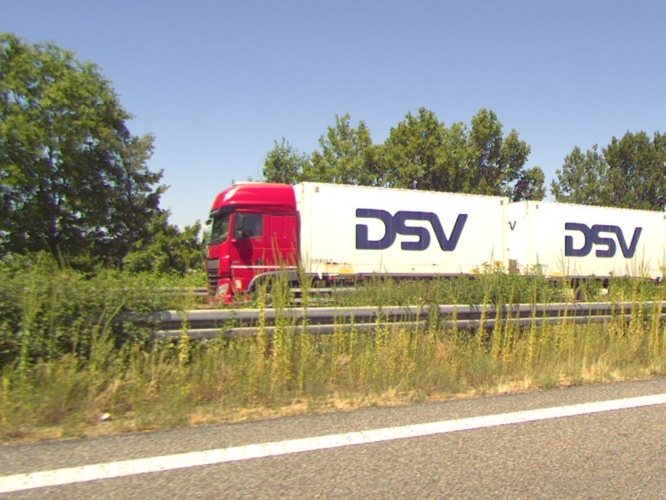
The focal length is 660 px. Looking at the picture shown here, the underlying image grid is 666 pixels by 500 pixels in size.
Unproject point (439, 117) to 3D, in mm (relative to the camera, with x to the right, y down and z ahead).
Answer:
(5975, -7109, 36209)

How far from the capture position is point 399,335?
25.5ft

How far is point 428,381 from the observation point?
23.4 ft

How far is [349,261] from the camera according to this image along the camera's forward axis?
68.7 ft

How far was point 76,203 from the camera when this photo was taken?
30676 mm

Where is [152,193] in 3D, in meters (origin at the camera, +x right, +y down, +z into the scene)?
(-7.90, -2.44, 30.89)

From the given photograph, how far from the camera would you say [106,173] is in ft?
97.9

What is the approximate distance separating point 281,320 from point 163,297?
1289mm

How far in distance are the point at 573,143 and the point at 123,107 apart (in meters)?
25.3

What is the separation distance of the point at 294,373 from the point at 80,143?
25.3 m

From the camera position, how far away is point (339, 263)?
2076 cm

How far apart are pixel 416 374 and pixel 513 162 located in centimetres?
2978

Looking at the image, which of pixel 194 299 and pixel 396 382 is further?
pixel 194 299

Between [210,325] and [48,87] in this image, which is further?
[48,87]

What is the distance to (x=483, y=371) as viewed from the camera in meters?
7.46

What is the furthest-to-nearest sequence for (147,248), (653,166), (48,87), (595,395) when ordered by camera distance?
(653,166) > (147,248) > (48,87) > (595,395)

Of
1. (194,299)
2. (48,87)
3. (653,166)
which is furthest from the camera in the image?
(653,166)

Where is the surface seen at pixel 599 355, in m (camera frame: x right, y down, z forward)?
(3.50, 1.34, 8.21)

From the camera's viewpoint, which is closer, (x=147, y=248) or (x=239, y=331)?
(x=239, y=331)

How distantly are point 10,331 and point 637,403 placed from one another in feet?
19.1

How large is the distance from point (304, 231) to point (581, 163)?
945 inches

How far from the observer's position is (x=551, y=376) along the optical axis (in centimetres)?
736

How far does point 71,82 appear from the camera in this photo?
29.3 metres
